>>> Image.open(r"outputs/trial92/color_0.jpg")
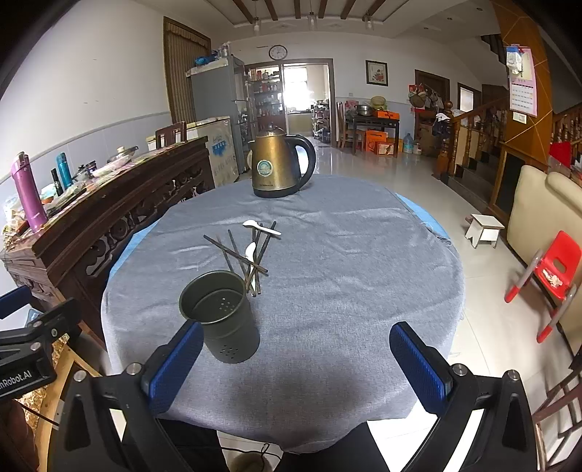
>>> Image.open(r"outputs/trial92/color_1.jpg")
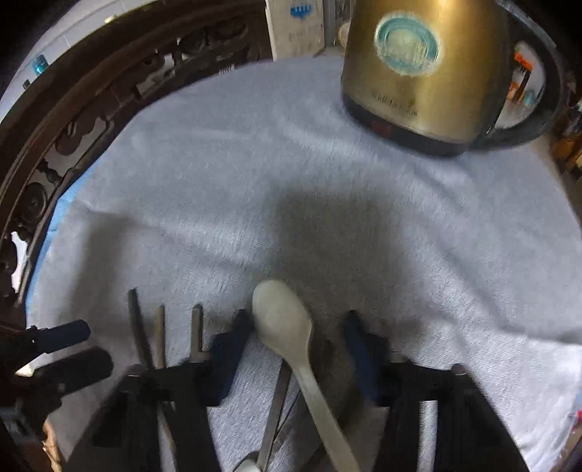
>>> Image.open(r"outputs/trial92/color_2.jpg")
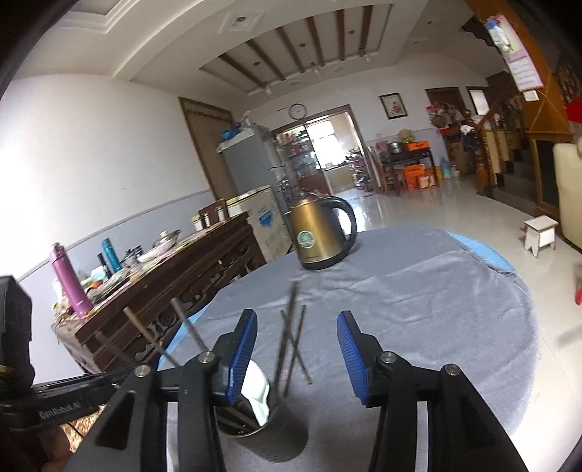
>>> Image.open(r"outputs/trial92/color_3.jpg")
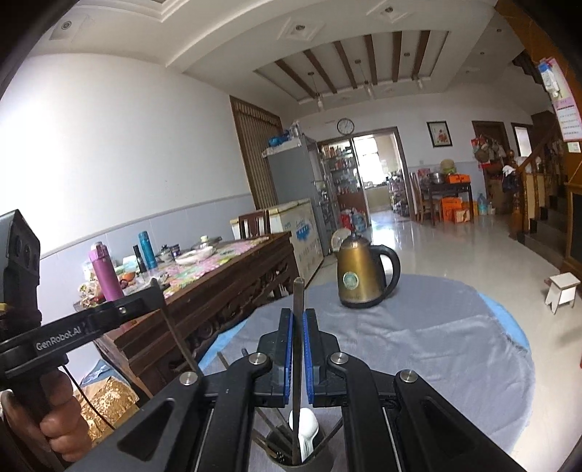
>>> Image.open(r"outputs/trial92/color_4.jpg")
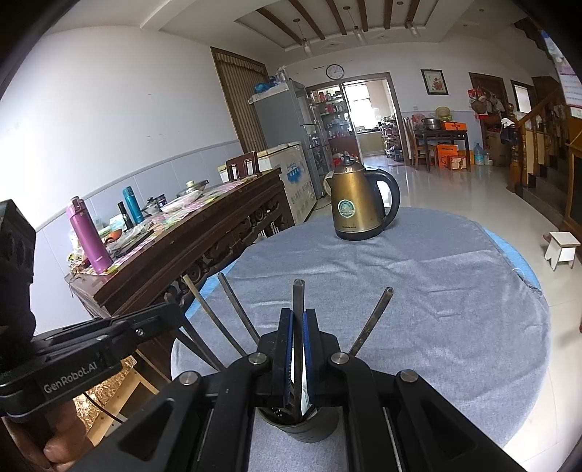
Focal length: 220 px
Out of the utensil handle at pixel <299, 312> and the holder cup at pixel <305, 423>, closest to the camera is the utensil handle.
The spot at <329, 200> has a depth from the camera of 298.9 centimetres.
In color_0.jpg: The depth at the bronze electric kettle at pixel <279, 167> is 63.1 centimetres.
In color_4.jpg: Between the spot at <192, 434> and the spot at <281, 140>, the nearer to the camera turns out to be the spot at <192, 434>.
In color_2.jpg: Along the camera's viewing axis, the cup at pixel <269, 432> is 16.1 centimetres out.
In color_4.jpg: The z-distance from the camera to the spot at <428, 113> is 314.8 centimetres.
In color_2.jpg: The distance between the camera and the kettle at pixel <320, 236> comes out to 62.9 centimetres.
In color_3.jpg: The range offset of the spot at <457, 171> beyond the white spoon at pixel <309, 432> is 327.0 centimetres.
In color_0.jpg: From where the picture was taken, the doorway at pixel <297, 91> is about 387.3 centimetres away.
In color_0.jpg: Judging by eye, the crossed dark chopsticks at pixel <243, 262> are 43.2 centimetres from the camera.
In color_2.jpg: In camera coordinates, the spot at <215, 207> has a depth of 159.0 centimetres.
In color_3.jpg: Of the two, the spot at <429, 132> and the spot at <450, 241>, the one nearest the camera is the spot at <450, 241>.
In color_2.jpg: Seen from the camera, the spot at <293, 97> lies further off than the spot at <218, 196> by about 118.5 centimetres.
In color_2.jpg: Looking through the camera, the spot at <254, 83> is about 293.3 centimetres away.
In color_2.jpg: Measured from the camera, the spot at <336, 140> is 438.8 centimetres away.
